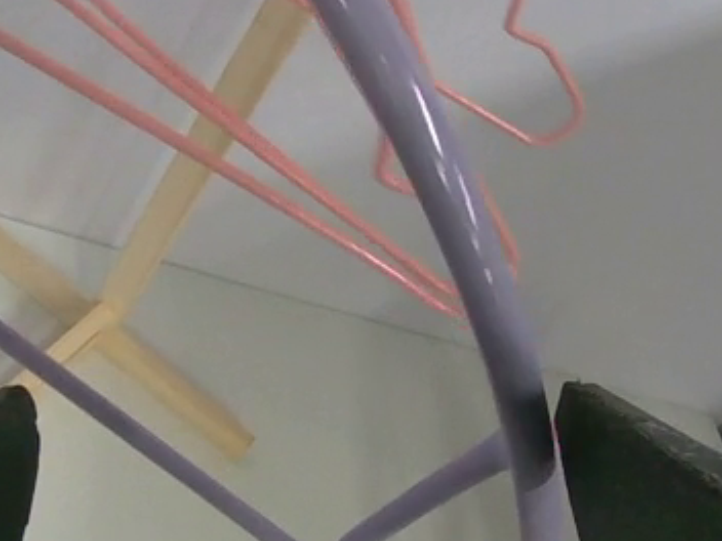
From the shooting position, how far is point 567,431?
14.6cm

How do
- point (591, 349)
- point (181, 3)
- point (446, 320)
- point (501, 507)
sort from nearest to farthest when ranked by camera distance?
point (181, 3)
point (501, 507)
point (446, 320)
point (591, 349)

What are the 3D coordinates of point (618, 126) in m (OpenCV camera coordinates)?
(0.186, -0.105, 0.656)

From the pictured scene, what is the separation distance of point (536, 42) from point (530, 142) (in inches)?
3.39

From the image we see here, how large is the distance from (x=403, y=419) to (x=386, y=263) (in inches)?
5.15

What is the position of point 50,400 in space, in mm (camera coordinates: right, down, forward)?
(-205, 86, 565)

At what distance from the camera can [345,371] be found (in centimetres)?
73.3

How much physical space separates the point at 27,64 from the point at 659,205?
0.49 meters

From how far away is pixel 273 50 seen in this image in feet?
1.50

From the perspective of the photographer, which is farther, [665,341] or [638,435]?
[665,341]

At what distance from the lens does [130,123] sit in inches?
23.16

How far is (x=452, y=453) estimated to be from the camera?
743 millimetres

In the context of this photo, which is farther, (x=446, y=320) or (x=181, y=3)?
(x=446, y=320)

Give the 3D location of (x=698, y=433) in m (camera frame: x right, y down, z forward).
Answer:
(0.369, 0.180, 0.984)

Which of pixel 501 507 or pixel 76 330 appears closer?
pixel 76 330

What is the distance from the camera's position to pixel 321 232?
691mm

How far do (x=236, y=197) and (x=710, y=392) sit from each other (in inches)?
23.72

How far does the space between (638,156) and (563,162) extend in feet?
0.19

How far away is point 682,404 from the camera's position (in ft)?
3.25

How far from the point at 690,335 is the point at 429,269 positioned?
305 mm

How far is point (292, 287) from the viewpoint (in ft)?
2.46

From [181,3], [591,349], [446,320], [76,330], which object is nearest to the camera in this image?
[181,3]

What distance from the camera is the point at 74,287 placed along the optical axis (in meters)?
0.61
